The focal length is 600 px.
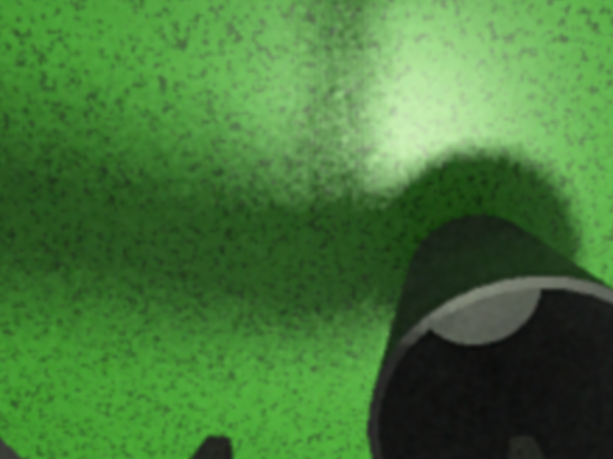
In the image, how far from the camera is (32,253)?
0.924 ft

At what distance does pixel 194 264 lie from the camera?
0.27 meters

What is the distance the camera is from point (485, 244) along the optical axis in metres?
0.19

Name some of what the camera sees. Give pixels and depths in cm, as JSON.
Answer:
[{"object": "cup", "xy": [519, 384], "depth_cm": 22.8}]

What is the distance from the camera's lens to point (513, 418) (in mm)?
213

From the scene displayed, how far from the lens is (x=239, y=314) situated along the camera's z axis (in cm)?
27.8
